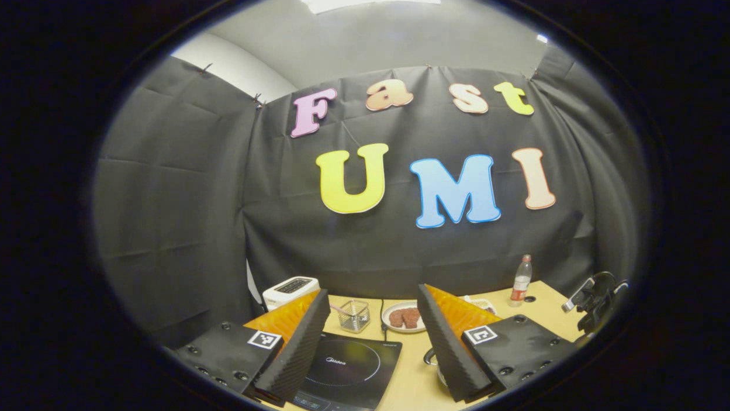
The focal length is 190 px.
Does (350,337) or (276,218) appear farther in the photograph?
(276,218)

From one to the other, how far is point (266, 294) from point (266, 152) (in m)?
0.885

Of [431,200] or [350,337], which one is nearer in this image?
[350,337]

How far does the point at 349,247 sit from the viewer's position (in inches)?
32.51

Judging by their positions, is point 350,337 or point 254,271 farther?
point 254,271

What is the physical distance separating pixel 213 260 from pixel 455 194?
1198 mm

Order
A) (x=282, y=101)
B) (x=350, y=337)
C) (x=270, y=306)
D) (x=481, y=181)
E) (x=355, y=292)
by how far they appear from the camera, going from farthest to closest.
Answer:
1. (x=282, y=101)
2. (x=355, y=292)
3. (x=481, y=181)
4. (x=270, y=306)
5. (x=350, y=337)

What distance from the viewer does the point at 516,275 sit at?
47.4 centimetres

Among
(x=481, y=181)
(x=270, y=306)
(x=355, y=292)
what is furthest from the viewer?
(x=355, y=292)

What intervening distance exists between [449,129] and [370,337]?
1013mm

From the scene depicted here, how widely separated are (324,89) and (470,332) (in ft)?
4.201

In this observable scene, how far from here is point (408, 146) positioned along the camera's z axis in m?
0.791

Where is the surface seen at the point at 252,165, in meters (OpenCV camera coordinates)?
(-0.680, -0.277, 0.959)

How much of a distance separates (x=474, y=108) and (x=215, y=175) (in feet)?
4.607

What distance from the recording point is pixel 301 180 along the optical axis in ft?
2.975

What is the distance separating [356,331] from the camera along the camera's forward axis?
509 mm

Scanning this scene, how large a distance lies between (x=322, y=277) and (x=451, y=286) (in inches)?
24.45

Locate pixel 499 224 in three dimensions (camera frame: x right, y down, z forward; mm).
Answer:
(579, 90, 653)

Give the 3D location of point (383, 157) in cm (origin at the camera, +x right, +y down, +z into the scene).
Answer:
(8.4, -24.6, 81.8)

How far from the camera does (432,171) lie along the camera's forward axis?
29.57 inches

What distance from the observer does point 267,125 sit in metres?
1.007

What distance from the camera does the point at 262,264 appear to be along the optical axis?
2.949 ft

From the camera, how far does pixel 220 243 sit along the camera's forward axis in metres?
0.736
